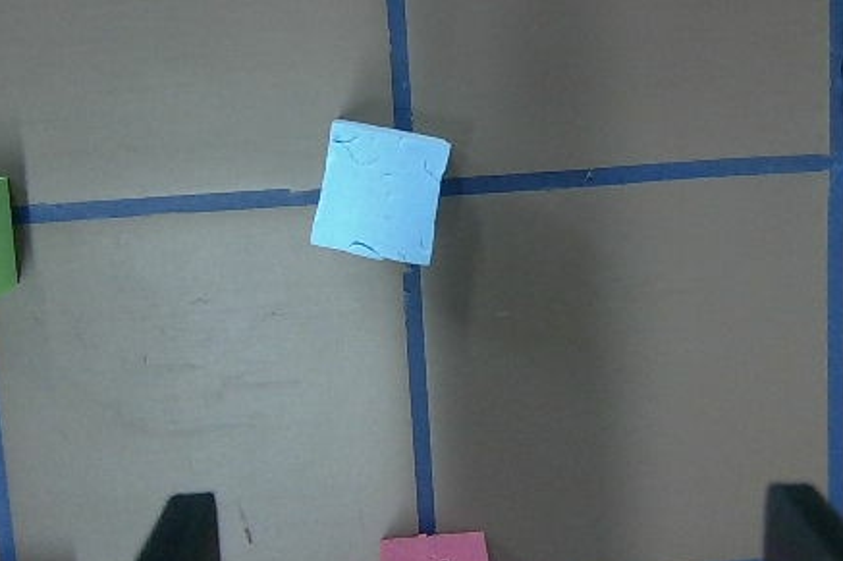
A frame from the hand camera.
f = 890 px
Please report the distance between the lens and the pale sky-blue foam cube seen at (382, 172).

43.0 cm

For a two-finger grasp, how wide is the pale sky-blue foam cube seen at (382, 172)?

5.6 cm

